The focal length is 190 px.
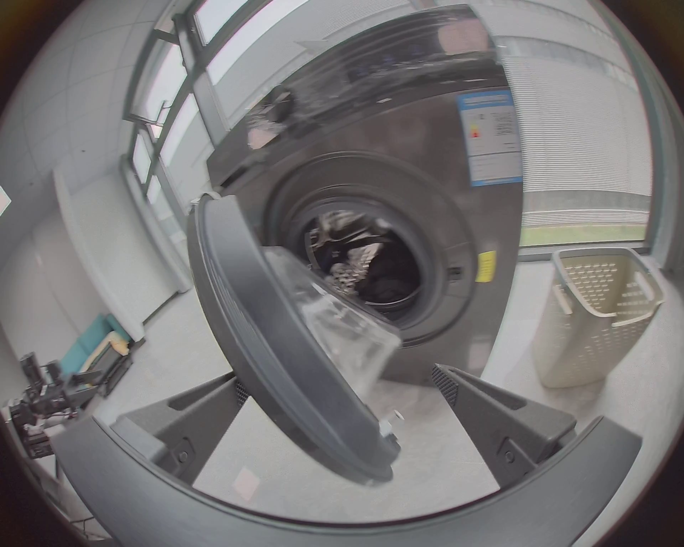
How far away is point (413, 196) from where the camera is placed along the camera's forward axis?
0.235 metres

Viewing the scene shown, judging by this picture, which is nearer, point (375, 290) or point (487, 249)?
point (487, 249)

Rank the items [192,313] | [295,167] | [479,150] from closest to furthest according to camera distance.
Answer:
[479,150] → [295,167] → [192,313]

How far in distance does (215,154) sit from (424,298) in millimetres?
542

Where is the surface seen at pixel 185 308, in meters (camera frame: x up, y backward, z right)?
(-0.494, -2.054, -2.189)

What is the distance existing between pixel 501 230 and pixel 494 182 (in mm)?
67

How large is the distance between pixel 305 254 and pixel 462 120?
39.1 centimetres

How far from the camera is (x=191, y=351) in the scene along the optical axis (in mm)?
1151

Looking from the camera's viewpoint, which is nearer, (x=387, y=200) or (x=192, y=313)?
(x=387, y=200)

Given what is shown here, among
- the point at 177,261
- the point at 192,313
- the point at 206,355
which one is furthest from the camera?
the point at 177,261

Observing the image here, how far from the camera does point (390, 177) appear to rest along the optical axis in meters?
0.232

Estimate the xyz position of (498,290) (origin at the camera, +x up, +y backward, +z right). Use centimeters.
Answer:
(-3.0, -24.6, 25.5)

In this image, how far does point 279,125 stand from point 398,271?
42.0 centimetres

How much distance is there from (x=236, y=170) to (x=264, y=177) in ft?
0.260

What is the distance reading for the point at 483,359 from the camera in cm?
34.6

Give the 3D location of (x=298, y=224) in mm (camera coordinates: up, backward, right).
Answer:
(95, -349, -87)

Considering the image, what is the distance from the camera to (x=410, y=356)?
1.469 ft

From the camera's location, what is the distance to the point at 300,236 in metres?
0.383

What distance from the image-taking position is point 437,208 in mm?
229

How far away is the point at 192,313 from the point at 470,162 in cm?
261.1

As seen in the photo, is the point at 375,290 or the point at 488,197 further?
the point at 375,290

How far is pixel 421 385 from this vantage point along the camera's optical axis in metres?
0.529

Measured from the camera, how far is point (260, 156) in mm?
277
